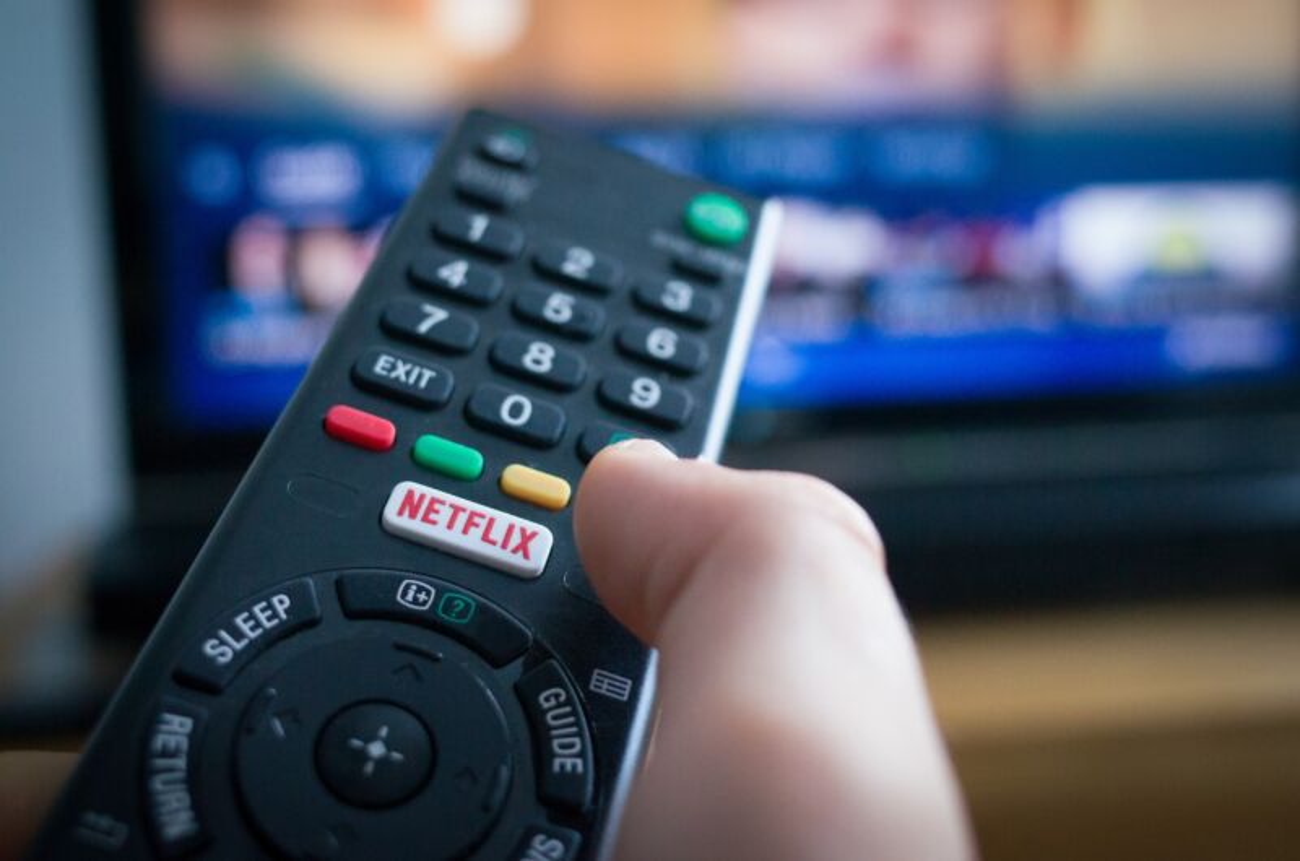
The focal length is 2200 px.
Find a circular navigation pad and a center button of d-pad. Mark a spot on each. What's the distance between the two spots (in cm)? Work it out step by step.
Circular navigation pad: pixel (372, 752), depth ≈ 21.6 cm
Center button of d-pad: pixel (374, 754), depth ≈ 21.6 cm
Offset in the image plane ≈ 0.0 cm
Depth offset = 21.6 − 21.6 = 0.0 cm
Straight-line distance = √(offset in the image plane² + depth offset²) = √(0.0² + 0.0²) = 0.0 cm
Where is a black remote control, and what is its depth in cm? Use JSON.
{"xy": [436, 535], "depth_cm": 23.3}
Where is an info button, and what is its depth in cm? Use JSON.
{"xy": [434, 611], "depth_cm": 22.8}
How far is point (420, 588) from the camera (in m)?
0.23
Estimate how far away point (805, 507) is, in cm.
20.2
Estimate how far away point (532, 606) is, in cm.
22.9
